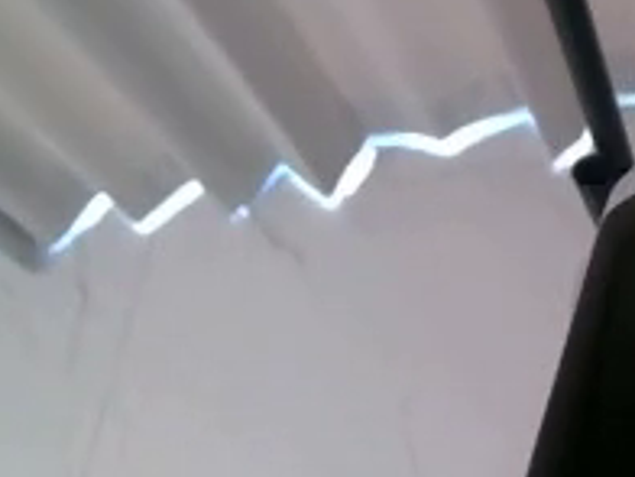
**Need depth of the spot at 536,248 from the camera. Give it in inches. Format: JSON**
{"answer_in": 60.0}

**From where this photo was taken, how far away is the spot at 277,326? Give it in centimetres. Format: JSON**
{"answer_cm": 164.9}

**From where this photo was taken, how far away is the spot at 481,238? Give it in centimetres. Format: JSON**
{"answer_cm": 157.6}

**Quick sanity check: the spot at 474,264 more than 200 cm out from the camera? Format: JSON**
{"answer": false}

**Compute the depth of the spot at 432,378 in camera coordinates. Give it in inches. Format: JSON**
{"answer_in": 58.1}

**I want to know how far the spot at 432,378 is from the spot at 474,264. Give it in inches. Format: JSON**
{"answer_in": 7.4}

